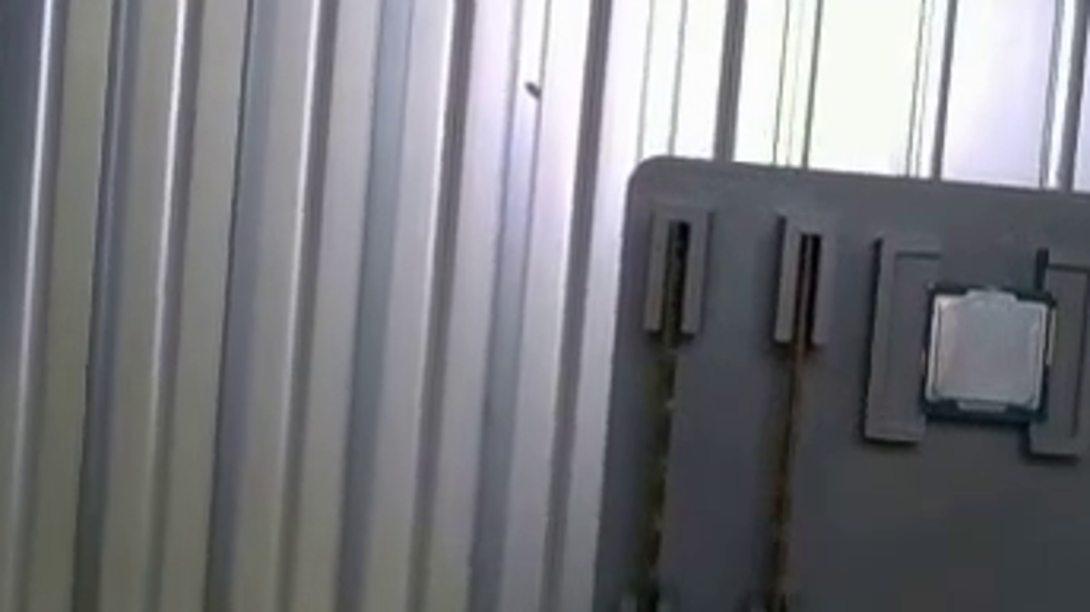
Q: how wide is the small square chip @ <980, 356>, more than 2 cm? Yes or no?
A: yes
Q: In the actual world, the ram @ <781, 508> is how far from the small square chip @ <980, 356>? Tell me briefly.
A: I'd say 7 cm.
